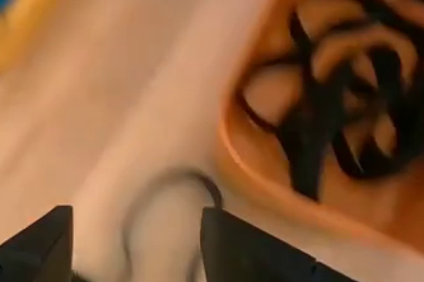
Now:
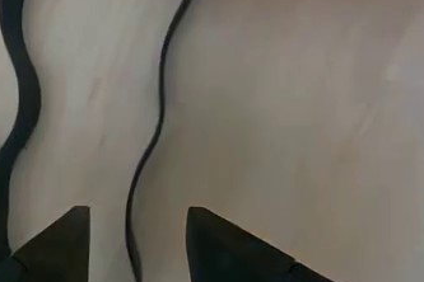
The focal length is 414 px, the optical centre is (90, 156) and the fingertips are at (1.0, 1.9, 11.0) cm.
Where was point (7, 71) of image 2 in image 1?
[116, 253]
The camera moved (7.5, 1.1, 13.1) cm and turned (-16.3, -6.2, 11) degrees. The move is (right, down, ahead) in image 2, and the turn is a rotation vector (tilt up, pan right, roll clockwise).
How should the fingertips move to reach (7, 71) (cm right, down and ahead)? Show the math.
In image 1: (116, 253)
Lens distortion: small
With the camera's turn undone = (116, 253) rotated by (16.3, 6.2, -11) degrees = (167, 124)
Shift in x = 167 - 7 = 160 px
Pixels from centre = 167 - 90 = 77 px
Depth = (focal length * move right - pixels from centre * move ahead) / shift = (414 * 7.5 - 77 * 13.1) / 160 = (3105 - 1008.7) / 160 = 2096.3 / 160 = 13.1 cm
Right of the camera = (x - centre x) * depth / focal length = (7 - 90) * 13.1 / 414 = -2.6 cm
Down from the camera = (y - centre y) * depth / focal length = (71 - 156) * 13.1 / 414 = -2.7 cm
From the fingertips = (right, down, depth) - fingertips = (-2.6, -2.7, 13.1) - (1.0, 1.9, 11.0) = (-3.6, -4.6, 2.1) cm
Between the fingers? no
